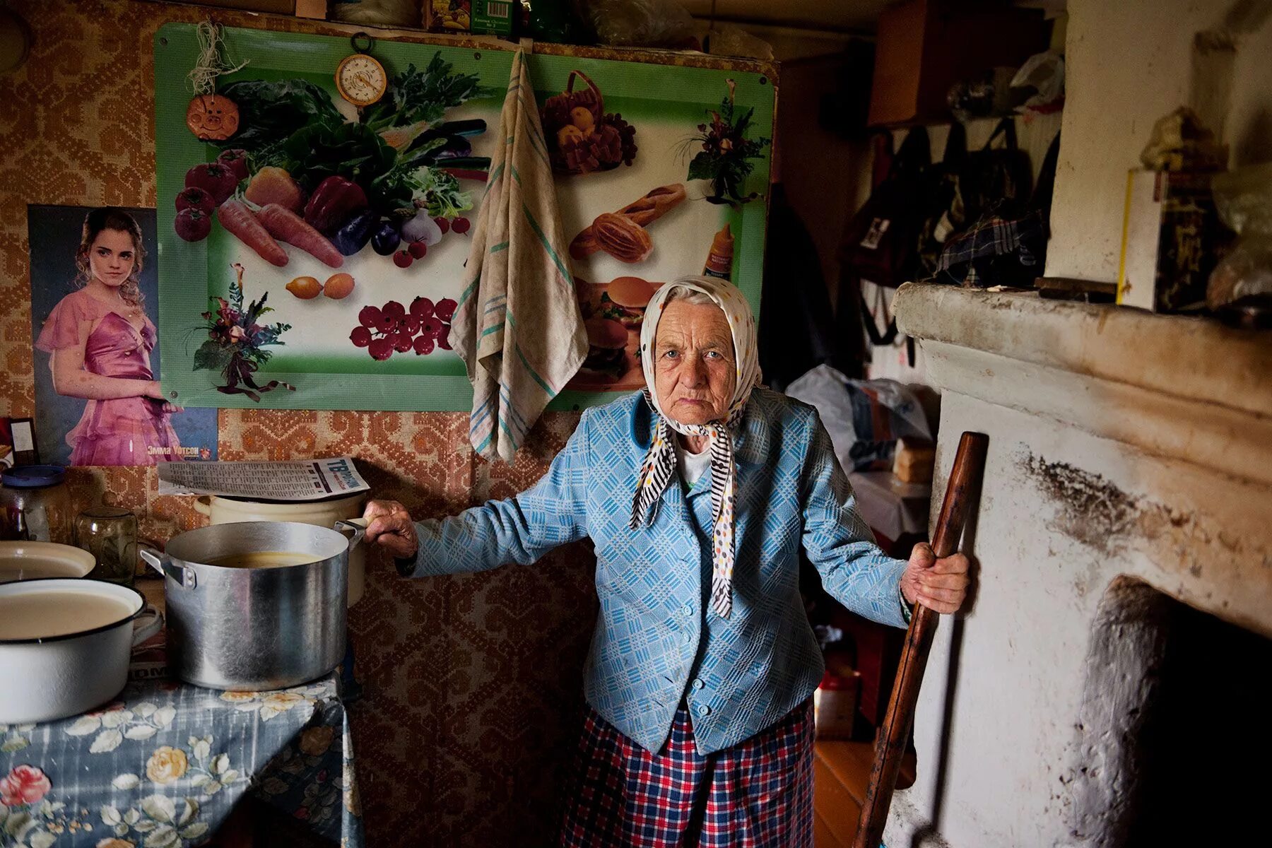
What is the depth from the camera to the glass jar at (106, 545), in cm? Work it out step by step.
Edge pixels: (107, 505), (107, 581)
True size parallel to the image plane ≈ 12.6 cm
Size in the image = 581 - 505 = 76 px
Focal length ≈ 1040 px
Depth = focal length × true size / size in the image = 1040 × 12.6 / 76 = 172.4 cm
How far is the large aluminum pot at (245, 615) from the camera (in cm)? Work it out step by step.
Edge pixels: (141, 554), (349, 554)
True size parallel to the image plane ≈ 28.4 cm
Size in the image = 349 - 141 = 208 px
Depth = focal length × true size / size in the image = 1040 × 28.4 / 208 = 142.0 cm
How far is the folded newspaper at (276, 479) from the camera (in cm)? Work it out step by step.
Edge pixels: (158, 483), (362, 478)
True size parallel to the image plane ≈ 34.8 cm
Size in the image = √((362 - 158)² + (483 - 478)²) = 204 px
Depth = focal length × true size / size in the image = 1040 × 34.8 / 204 = 177.4 cm
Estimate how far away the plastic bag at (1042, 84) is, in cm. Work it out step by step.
Edge pixels: (1038, 53), (1038, 109)
True size parallel to the image plane ≈ 16.6 cm
Size in the image = 109 - 53 = 56 px
Depth = focal length × true size / size in the image = 1040 × 16.6 / 56 = 308.3 cm
